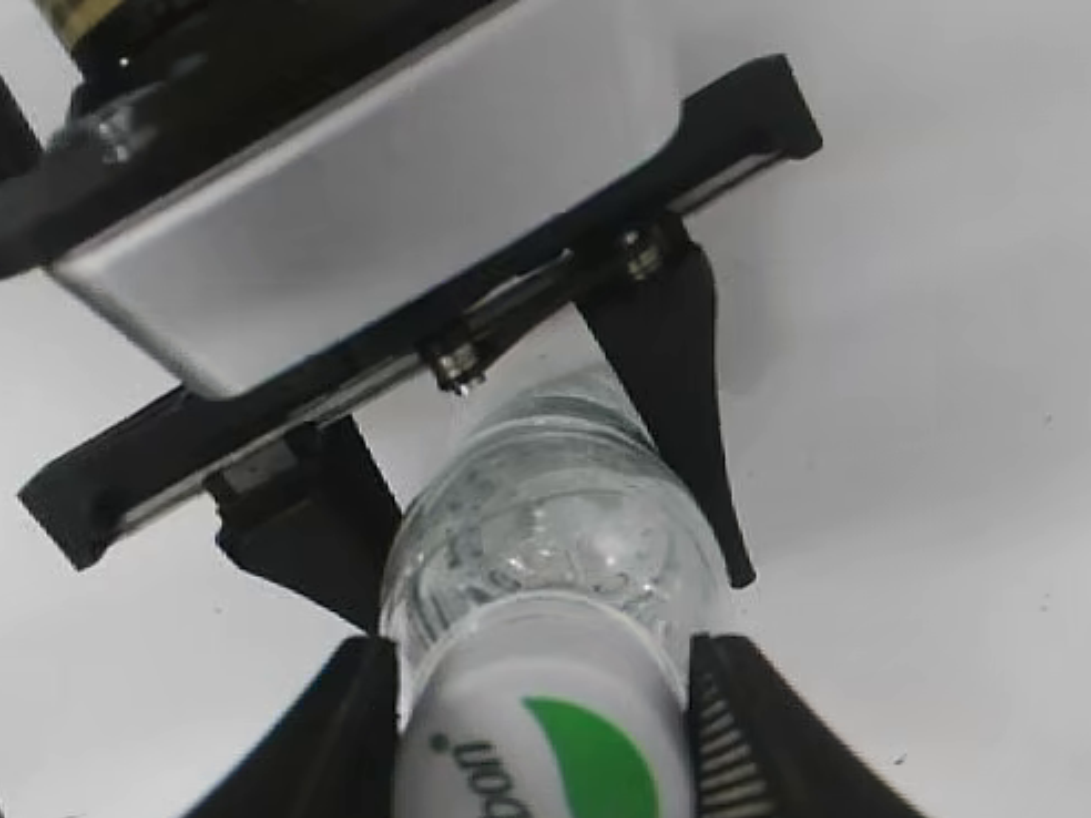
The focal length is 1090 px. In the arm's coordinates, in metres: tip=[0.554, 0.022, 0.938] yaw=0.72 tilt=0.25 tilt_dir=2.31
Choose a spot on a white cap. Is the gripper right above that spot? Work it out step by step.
White cap: pixel (544, 812)
Spot straight below the gripper: (547, 718)
Offset right in the image ≈ -0.001 m
Offset up in the image ≈ -0.002 m
Image right, in the arm's axes = (cos(yaw), sin(yaw)) = (cos(0.72), sin(0.72)) = (0.752, 0.659)
Image up, in the arm's axes = (-sin(yaw), cos(yaw)) = (-0.659, 0.752)
Move = offset right × image right + offset up × image up = -0.001 × (0.752, 0.659) + (-0.002) × (-0.659, 0.752) = (0.001, -0.002) m
Goal = tip + move = (0.554, 0.022) + (0.001, -0.002) = (0.555, 0.020) m
Distance to move = √(0.001² + (-0.002)²) = 0.002 m
Lined up (within 0.02 m)? 0.002 < 0.02, so yes
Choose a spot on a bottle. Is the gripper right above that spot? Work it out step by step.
Bottle: pixel (535, 533)
Spot straight below the gripper: (547, 718)
Offset right in the image ≈ -0.001 m
Offset up in the image ≈ 0.012 m
Image right, in the arm's axes = (cos(yaw), sin(yaw)) = (cos(0.72), sin(0.72)) = (0.752, 0.659)
Image up, in the arm's axes = (-sin(yaw), cos(yaw)) = (-0.659, 0.752)
Move = offset right × image right + offset up × image up = -0.001 × (0.752, 0.659) + 0.012 × (-0.659, 0.752) = (-0.009, 0.008) m
Goal = tip + move = (0.554, 0.022) + (-0.009, 0.008) = (0.545, 0.030) m
Distance to move = √((-0.009)² + 0.008²) = 0.012 m
Lined up (within 0.02 m)? 0.012 < 0.02, so yes
